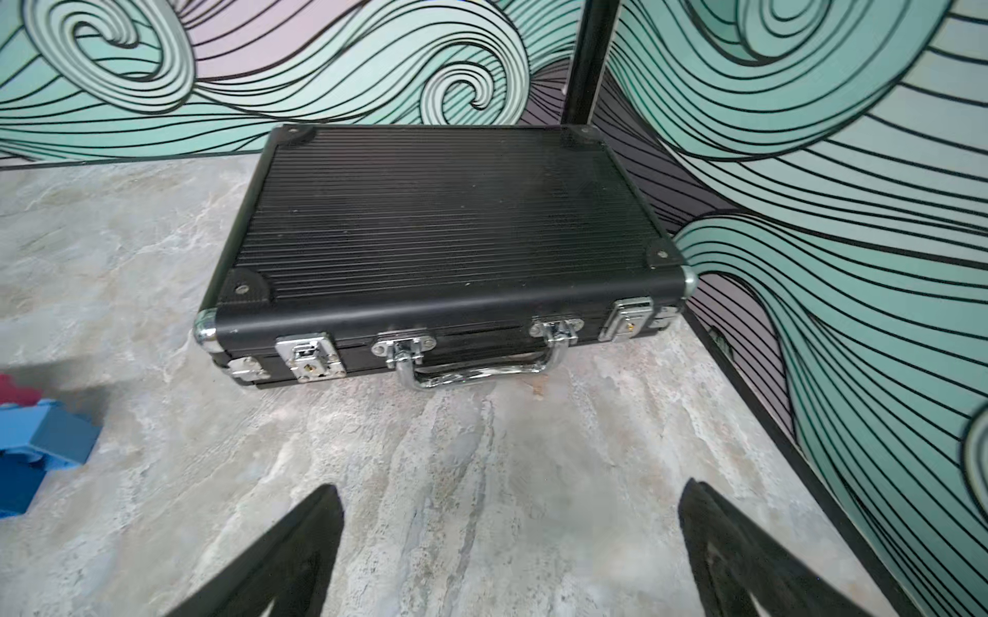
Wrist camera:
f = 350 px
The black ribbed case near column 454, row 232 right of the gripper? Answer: no
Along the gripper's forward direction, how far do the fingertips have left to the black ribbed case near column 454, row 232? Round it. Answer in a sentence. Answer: Moving straight along its axis, the tool tip reaches the level of the black ribbed case near column 454, row 232 after 17 cm.
